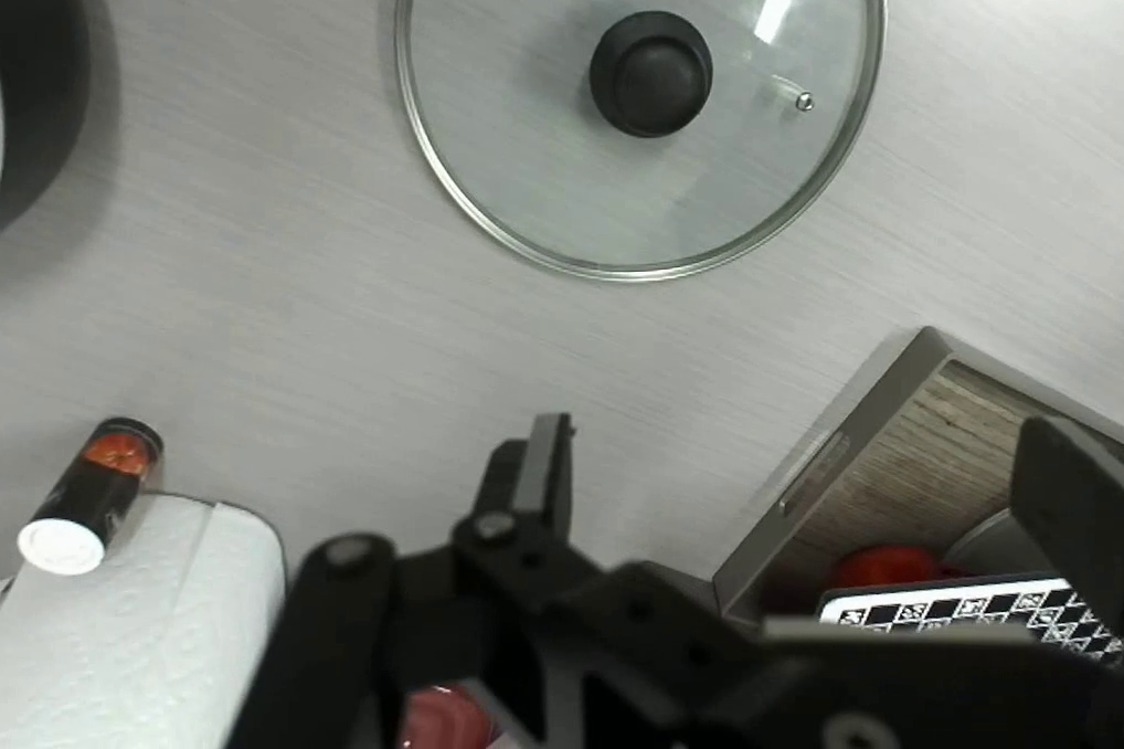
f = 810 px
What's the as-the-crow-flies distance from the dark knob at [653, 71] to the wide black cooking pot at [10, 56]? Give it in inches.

10.3 inches

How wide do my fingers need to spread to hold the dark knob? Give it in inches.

2.3 inches

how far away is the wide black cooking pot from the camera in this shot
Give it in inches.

12.6 inches

